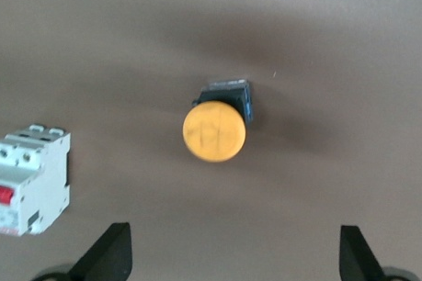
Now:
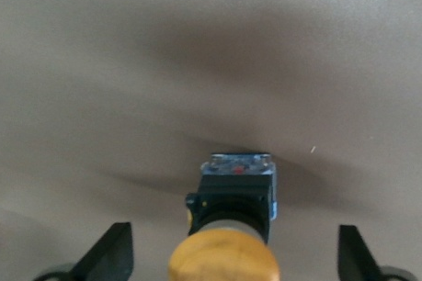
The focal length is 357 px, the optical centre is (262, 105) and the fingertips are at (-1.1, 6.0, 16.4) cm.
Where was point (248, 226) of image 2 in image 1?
[225, 103]
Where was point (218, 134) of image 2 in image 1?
[211, 71]
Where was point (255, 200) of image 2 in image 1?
[234, 100]
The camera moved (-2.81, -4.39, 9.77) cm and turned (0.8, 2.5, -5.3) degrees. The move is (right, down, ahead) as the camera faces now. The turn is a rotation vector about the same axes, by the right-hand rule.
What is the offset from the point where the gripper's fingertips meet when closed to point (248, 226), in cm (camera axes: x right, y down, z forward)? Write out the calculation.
In image 1: (225, 103)
Lens distortion: small
With the camera's turn undone = (225, 103) rotated by (-0.8, -2.5, 5.3) degrees = (209, 104)
Disparity in y = 104 - 226 = -122 px
Pixels from centre = 104 - 105 = -1 px
Depth = (focal length * move down - pixels from centre * move ahead) / disparity = (357 * (-4.39) - (-1) * 9.77) / (-122) = (-1567.23 - (-9.77)) / (-122) = -1557.46 / (-122) = 12.8 cm
Right of the camera = (x - centre x) * depth / focal length = (248 - 262) * 12.8 / 357 = -0.5 cm
Down from the camera = (y - centre y) * depth / focal length = (226 - 105) * 12.8 / 357 = 4.3 cm
From the fingertips = (right, down, depth) - fingertips = (-0.5, 4.3, 12.8) - (-1.1, 6.0, 16.4) = (0.6, -1.7, -3.6) cm
Is that point where the fingertips would close? no
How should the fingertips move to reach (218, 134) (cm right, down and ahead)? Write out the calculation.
In image 1: (211, 71)
Lens distortion: small
With the camera's turn undone = (211, 71) rotated by (-0.8, -2.5, 5.3) degrees = (198, 70)
Disparity in y = 70 - 134 = -64 px
Pixels from centre = 70 - 105 = -35 px
Depth = (focal length * move down - pixels from centre * move ahead) / disparity = (357 * (-4.39) - (-35) * 9.77) / (-64) = (-1567.23 - (-341.95)) / (-64) = -1225.28 / (-64) = 19.1 cm
Right of the camera = (x - centre x) * depth / focal length = (218 - 262) * 19.1 / 357 = -2.4 cm
Down from the camera = (y - centre y) * depth / focal length = (134 - 105) * 19.1 / 357 = 1.6 cm
From the fingertips = (right, down, depth) - fingertips = (-2.4, 1.6, 19.1) - (-1.1, 6.0, 16.4) = (-1.3, -4.4, 2.7) cm
Is that point where the fingertips would close? no
